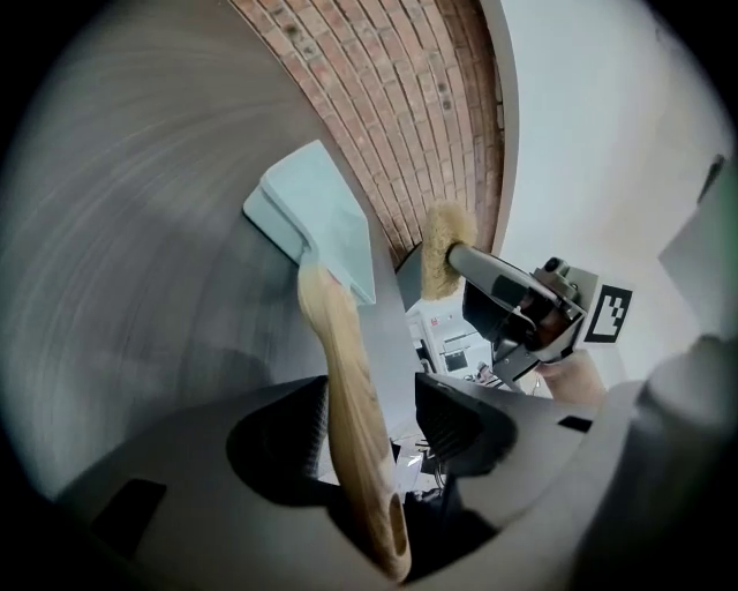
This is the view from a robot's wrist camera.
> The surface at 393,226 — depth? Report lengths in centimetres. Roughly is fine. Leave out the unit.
90
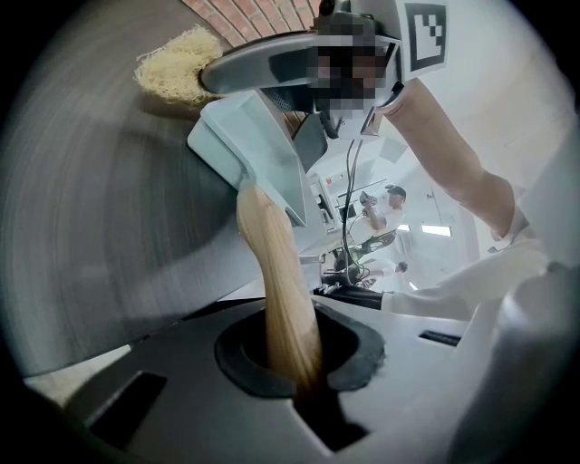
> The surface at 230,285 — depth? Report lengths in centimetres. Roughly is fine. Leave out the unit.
9
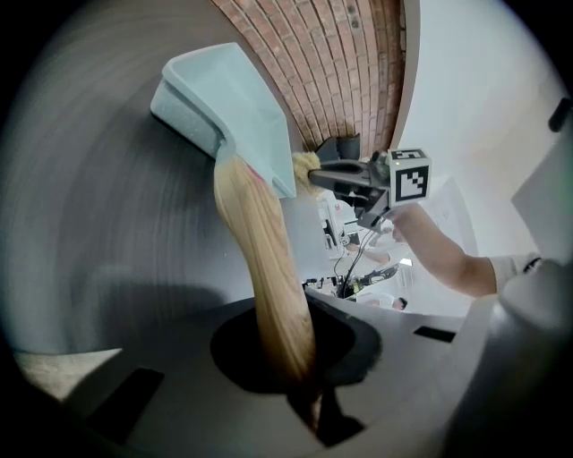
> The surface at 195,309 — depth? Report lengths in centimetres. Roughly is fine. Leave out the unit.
7
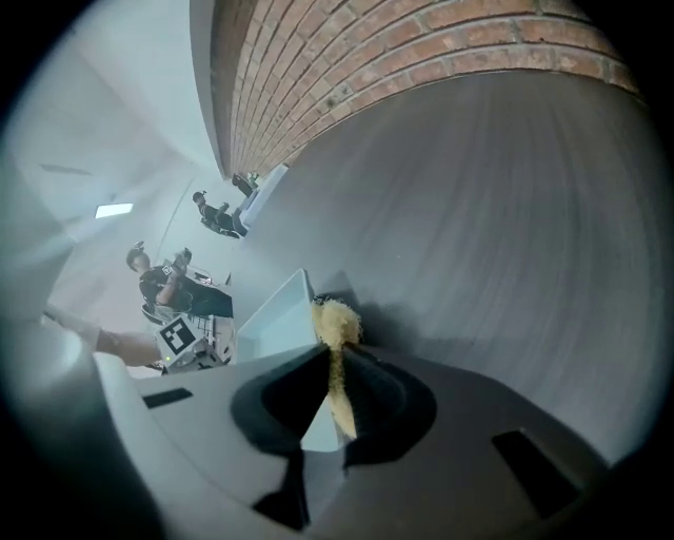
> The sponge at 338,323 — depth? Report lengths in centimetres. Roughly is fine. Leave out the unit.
11
